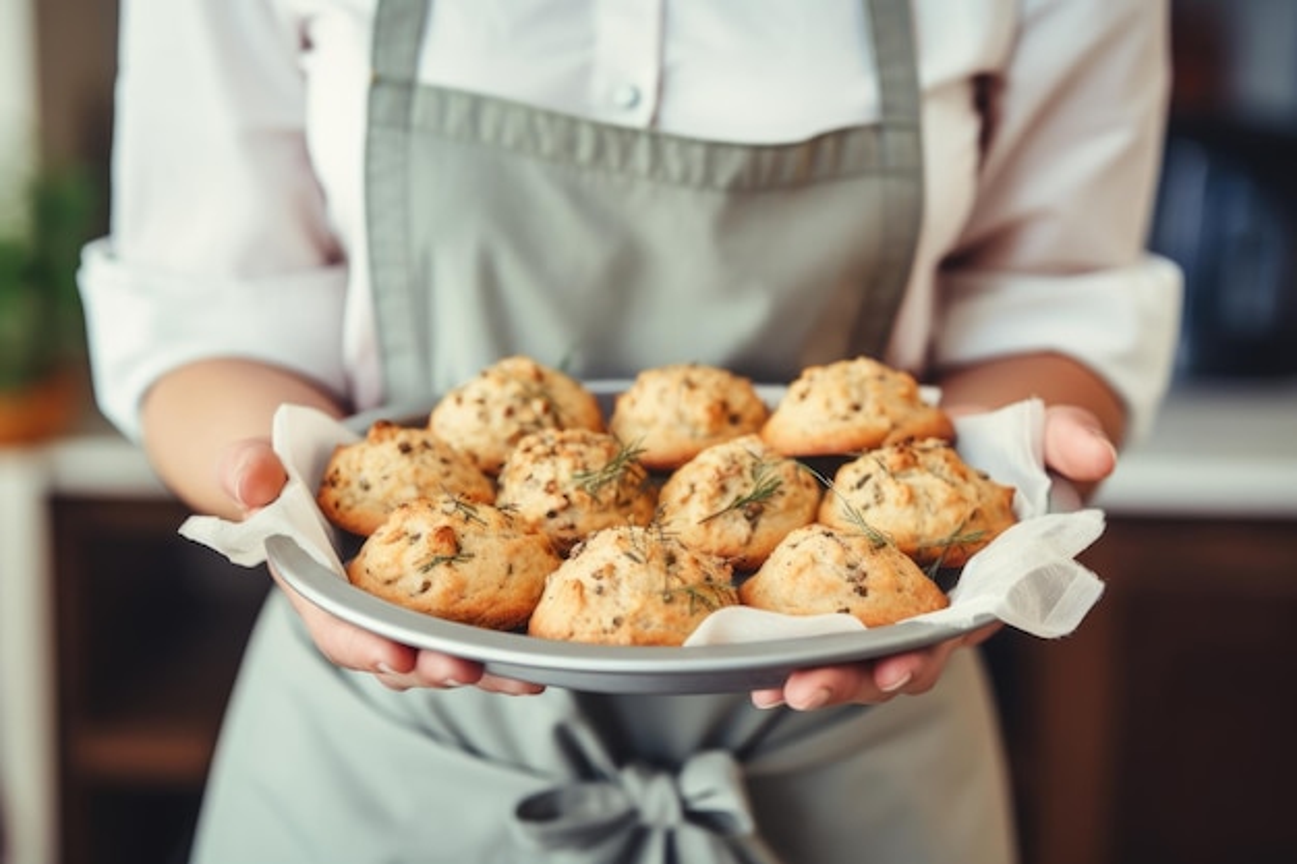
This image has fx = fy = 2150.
Under 0.61 metres from the camera, the apron bow at pixel column 639, row 804?
(A) Yes
(B) No
Answer: B
Guess how far the rosemary sprig at pixel column 852, row 512 is from the lens.
(A) 0.62 metres
(B) 0.95 metres
(C) 1.47 metres
Answer: B
Guess how far the savory muffin at pixel column 456, row 562 is from the lens.
(A) 0.52 metres
(B) 0.88 metres
Answer: B
Which is farther out, the oval baking tray at pixel column 595, row 655 or the spot at column 632, row 94?
(A) the oval baking tray at pixel column 595, row 655
(B) the spot at column 632, row 94
Answer: B
